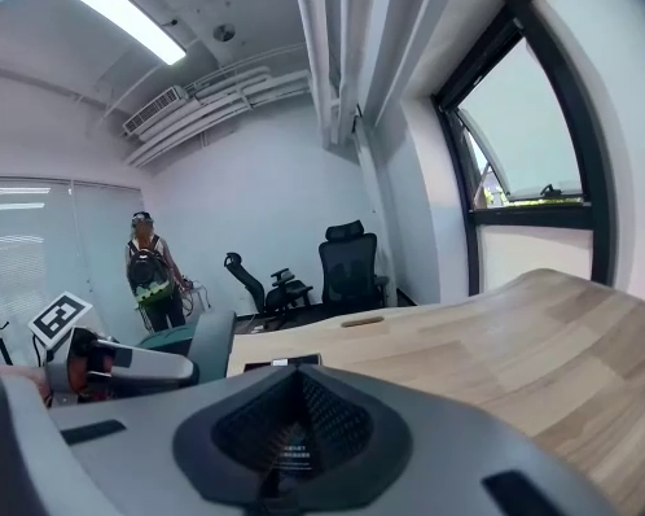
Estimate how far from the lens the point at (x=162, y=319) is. 51.1 inches
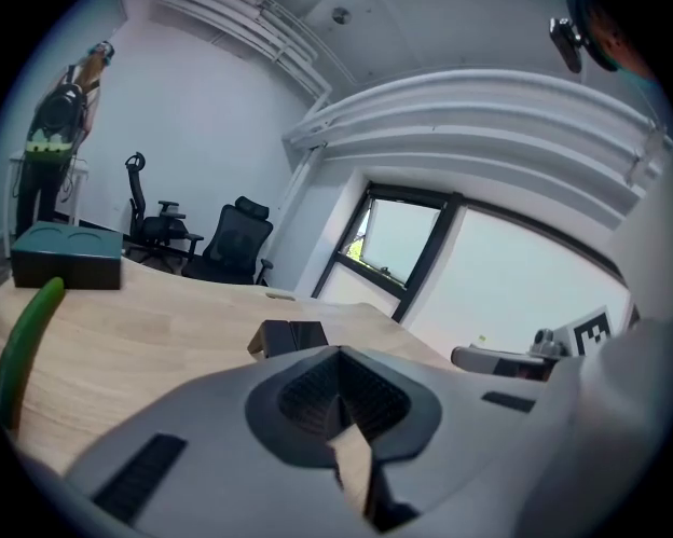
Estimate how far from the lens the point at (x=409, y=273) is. 55.7 inches
